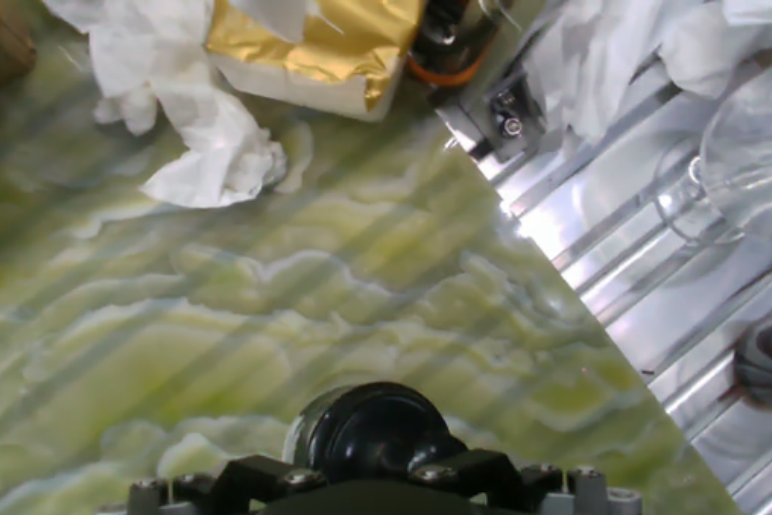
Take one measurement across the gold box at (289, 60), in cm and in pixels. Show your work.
Physical size ≈ 9.8 cm
Edge pixels: (215, 60), (404, 60)
Size in pixels = 404 - 215 = 189 px
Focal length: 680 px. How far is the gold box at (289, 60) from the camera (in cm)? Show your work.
Distance from the camera = focal length * physical size / size in pixels = 680 * 9.8 / 189 = 35.3 cm
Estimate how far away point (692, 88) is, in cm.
40.0
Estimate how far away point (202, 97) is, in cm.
35.8
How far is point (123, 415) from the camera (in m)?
0.366
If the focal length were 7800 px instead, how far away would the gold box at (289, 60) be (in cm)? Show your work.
Distance from the camera = focal length * physical size / size in pixels = 7800 * 9.8 / 189 = 404.4 cm
